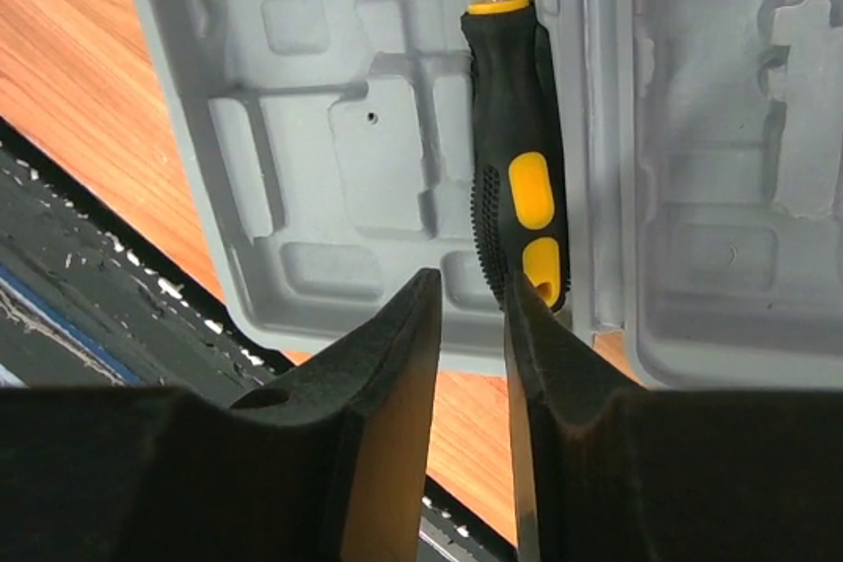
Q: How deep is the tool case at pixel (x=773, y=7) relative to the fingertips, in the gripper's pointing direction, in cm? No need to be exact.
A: Roughly 4 cm
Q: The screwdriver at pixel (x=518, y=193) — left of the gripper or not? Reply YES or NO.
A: NO
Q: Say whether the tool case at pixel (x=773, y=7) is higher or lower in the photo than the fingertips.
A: Higher
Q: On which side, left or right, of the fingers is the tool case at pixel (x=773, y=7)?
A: Right
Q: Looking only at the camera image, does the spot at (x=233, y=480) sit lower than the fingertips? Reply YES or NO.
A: YES
